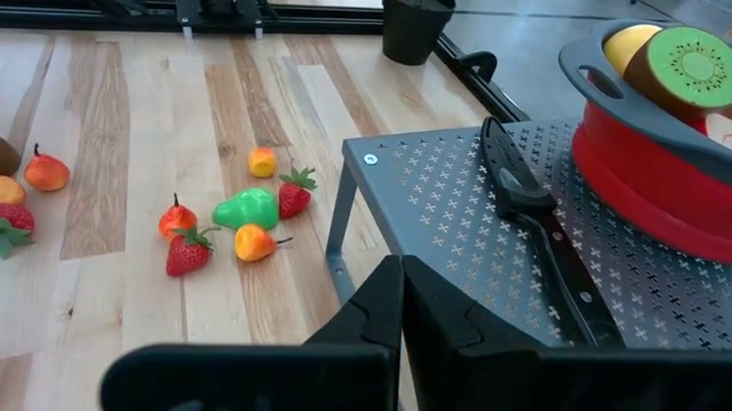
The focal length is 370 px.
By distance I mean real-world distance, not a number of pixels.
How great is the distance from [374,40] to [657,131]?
0.589 m

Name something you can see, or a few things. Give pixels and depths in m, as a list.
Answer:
- green fruit (247, 210): 0.346 m

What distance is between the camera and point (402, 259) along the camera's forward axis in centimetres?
10.0

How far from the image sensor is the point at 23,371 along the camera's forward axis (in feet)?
0.804

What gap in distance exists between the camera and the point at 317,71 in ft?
1.866

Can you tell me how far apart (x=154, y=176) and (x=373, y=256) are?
235mm

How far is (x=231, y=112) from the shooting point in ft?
1.526

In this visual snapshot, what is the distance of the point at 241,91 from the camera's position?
0.497m

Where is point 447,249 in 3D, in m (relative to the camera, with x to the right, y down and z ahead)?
(0.044, 0.023, 0.204)

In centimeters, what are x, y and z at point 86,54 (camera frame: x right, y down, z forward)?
(-37.4, -20.5, 49.2)

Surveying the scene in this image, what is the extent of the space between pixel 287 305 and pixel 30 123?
346 mm

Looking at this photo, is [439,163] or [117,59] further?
[117,59]

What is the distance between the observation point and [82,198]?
34.2 centimetres

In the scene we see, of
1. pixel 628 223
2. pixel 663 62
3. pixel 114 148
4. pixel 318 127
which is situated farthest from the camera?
pixel 318 127

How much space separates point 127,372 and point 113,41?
2.108 feet

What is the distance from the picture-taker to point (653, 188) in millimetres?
209

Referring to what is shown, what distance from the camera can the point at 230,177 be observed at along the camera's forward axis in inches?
15.43

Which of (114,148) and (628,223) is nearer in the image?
(628,223)
